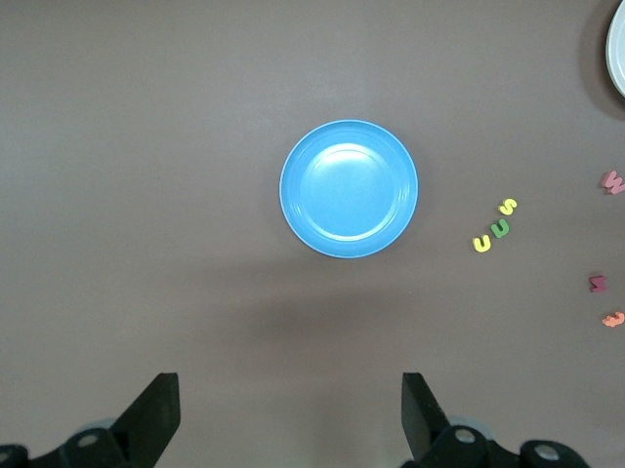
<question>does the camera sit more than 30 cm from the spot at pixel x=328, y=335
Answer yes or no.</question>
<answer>yes</answer>
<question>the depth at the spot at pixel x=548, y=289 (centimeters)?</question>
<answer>59.4</answer>
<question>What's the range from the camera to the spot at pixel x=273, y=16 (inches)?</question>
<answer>20.6</answer>
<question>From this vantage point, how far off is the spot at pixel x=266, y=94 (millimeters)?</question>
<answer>541</answer>
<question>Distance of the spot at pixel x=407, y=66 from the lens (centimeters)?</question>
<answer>53.7</answer>
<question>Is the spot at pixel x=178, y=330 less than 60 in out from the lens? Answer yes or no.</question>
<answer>yes</answer>
